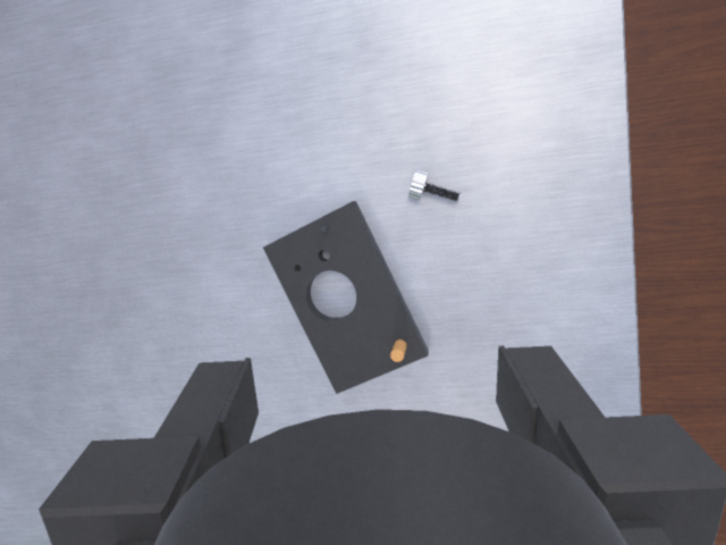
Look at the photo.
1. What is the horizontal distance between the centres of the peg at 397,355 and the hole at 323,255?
0.105 m
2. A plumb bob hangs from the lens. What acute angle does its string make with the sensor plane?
77°
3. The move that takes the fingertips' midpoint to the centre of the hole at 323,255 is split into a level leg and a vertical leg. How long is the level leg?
0.089 m
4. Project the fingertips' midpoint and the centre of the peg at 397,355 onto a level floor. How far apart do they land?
0.080 m
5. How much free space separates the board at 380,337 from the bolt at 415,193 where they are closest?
0.044 m
